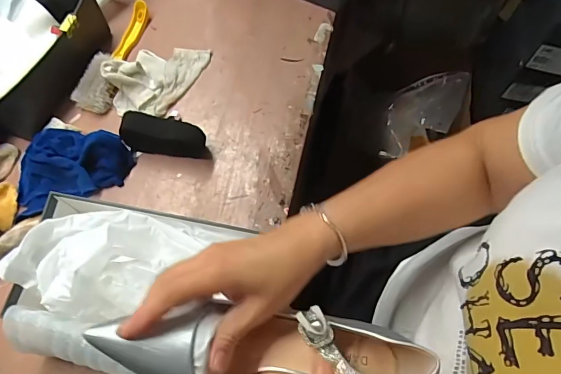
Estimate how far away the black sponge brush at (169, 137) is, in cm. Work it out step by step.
Edge pixels: (119, 129), (206, 143)
True size across the line of sight ≈ 13.4 cm
Apparent size = √((206 - 119)² + (143 - 129)²) = 88 px
Focal length ≈ 400 px
Depth = focal length · true size / apparent size = 400 · 13.4 / 88 = 60.9 cm
